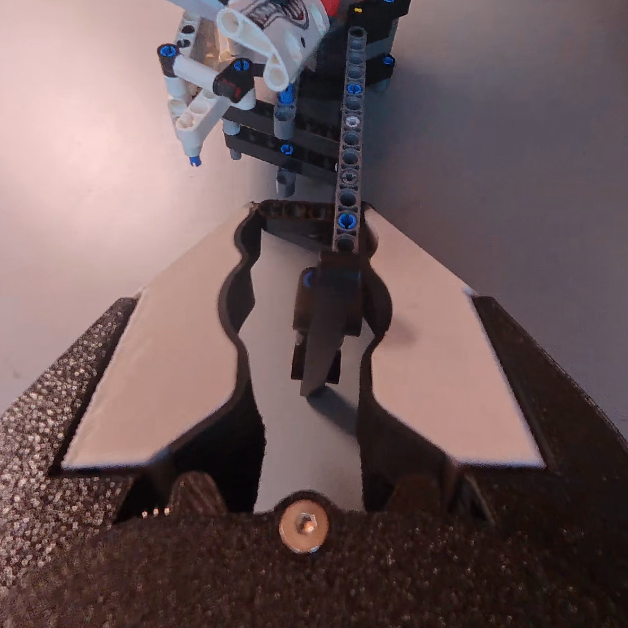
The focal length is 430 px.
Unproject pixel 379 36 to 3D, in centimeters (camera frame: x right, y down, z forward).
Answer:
(2.8, -11.9, 16.7)

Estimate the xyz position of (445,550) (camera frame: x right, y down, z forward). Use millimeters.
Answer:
(15, 27, 54)

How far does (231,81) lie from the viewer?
0.417 ft

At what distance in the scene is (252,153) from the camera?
16.6 centimetres

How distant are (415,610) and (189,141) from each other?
0.440ft

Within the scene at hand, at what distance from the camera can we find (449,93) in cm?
20.8

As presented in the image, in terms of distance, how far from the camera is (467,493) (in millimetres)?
68

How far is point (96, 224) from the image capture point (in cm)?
20.4

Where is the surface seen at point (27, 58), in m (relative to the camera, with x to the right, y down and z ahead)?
(-0.174, -0.156, 0.240)

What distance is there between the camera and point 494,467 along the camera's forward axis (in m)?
0.067

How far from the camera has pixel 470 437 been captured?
0.070m

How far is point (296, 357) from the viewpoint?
141mm

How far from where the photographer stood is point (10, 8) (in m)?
0.255

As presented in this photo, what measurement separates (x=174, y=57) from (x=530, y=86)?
0.178 meters

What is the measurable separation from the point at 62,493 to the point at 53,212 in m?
0.188

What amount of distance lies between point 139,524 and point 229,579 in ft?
0.043

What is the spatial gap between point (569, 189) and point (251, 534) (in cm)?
20.0
